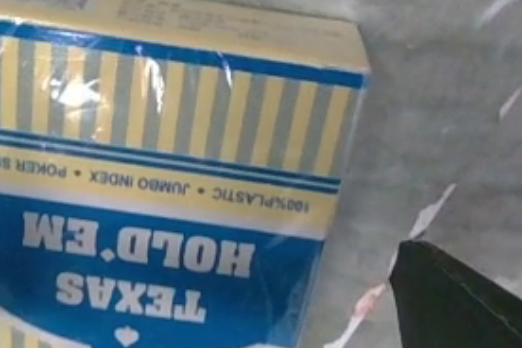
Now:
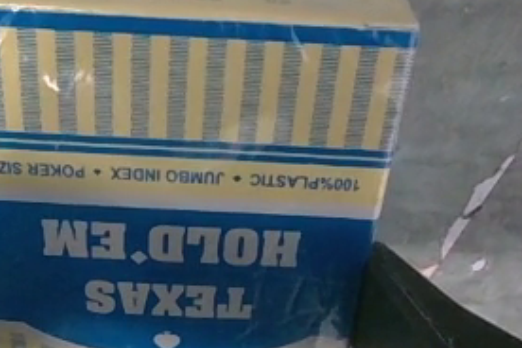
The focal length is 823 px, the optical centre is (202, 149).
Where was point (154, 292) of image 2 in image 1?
[118, 288]
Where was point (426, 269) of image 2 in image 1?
[374, 288]
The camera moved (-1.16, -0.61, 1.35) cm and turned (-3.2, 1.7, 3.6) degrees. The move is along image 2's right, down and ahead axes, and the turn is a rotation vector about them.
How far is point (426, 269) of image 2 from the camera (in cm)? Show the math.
In image 1: (374, 288)
Lens distortion: small
Without the rotation = (374, 288) rotated by (3.2, -1.7, -3.6) degrees = (354, 230)
Parallax in x = 354 − 426 = -72 px
Pixels from centre = 354 − 202 = 152 px
Depth = (focal length × move right − pixels from centre × move ahead) / parallax = (823 × (-1.16) − 152 × 1.35) / (-72) = (-954.68 − 205.2) / (-72) = -1159.88 / (-72) = 16.1 cm
